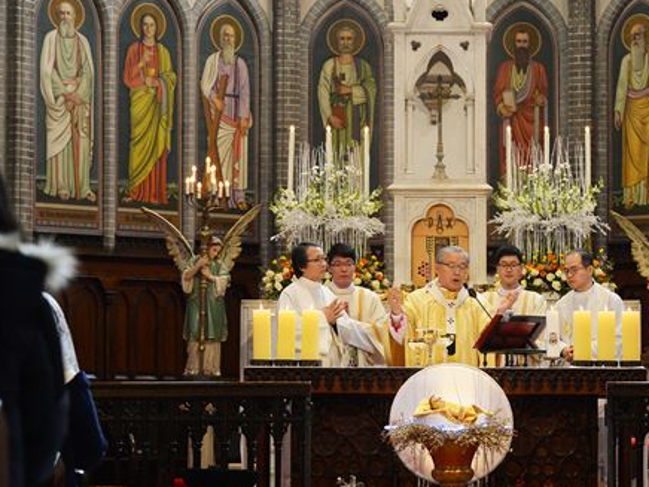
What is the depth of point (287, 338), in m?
12.633
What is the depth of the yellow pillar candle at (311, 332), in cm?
1268.0
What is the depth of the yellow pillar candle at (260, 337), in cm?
1273.4
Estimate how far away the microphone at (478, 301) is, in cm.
1363.7
